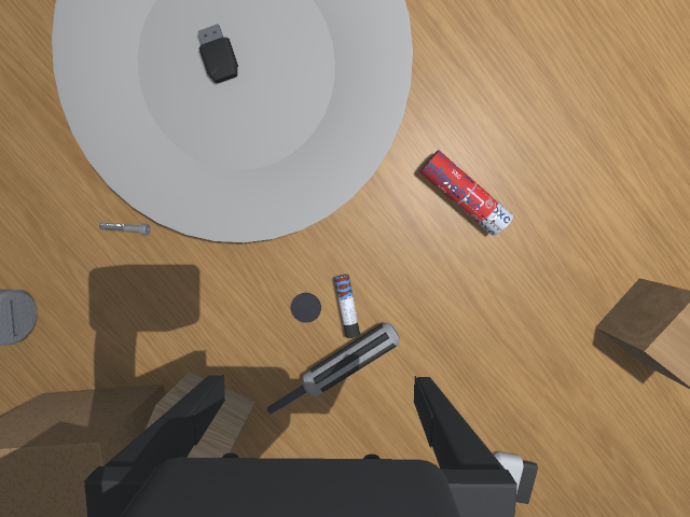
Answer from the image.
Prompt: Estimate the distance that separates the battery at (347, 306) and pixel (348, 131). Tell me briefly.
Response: Best guess: 11.6 cm.

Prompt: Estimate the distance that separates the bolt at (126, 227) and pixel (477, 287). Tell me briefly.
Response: Best guess: 24.8 cm.

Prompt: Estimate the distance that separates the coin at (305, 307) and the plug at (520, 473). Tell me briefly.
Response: Best guess: 19.6 cm.

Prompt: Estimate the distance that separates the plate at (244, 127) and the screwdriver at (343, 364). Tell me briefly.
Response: Best guess: 17.3 cm.

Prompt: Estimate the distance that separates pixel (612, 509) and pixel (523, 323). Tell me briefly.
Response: Best guess: 16.4 cm.

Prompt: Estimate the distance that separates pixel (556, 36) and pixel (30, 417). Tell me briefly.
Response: Best guess: 42.3 cm.

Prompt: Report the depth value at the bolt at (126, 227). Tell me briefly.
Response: The camera is 25.4 cm from the bolt at (126, 227).

